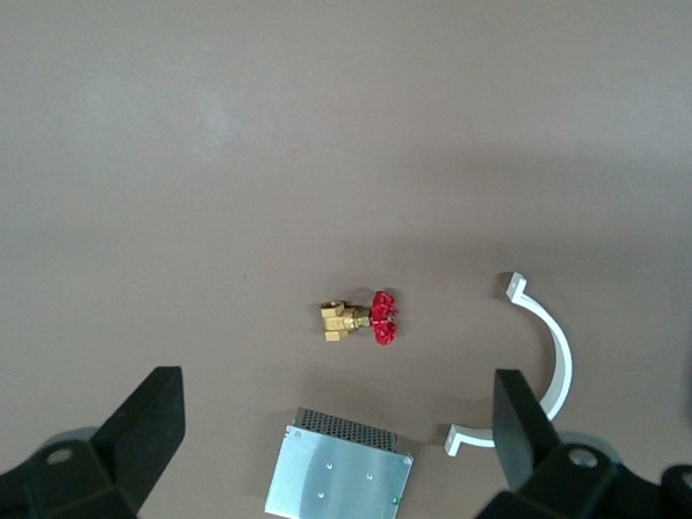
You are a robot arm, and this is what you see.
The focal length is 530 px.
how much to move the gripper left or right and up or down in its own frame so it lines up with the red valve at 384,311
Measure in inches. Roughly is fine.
right: 1 inch / down: 3 inches
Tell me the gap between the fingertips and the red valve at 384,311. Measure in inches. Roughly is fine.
13 inches
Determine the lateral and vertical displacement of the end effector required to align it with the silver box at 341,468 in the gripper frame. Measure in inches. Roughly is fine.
left: 1 inch; down: 9 inches
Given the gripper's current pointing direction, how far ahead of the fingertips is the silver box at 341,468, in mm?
338 millimeters
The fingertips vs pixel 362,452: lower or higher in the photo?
higher
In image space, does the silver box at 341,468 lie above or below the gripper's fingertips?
below
